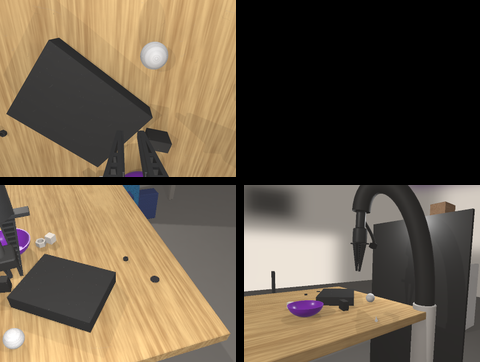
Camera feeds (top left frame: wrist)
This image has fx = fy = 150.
Question: Exercise: find the lateral displacement from the fingertips to the box at column 77, row 104. (Unit: cm) Round it. Return JSON. Use signs: + is right.
Answer: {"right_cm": -8}

Question: Which gripper-frame move puts the fingers right at the ball, in cm? Round it. Return JSON. Positive means right and down and forward.
Answer: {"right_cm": 4, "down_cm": -5, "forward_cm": 10}

Question: how much do i slide the jaws over and up or down so they're lined up on the block at column 159, row 140
(Unit: cm) Round it. Return JSON. Count right and down as positive.
Answer: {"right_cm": 6, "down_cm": 10}

Question: In which lateral direction, left or right, does the nut at column 3, row 133 sit relative to the gripper? Return JSON.
Answer: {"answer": "left"}

Question: What's the approach distance from the fingertips to the block at column 159, row 140, in cm? Round it. Return JSON.
Answer: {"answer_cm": 11}

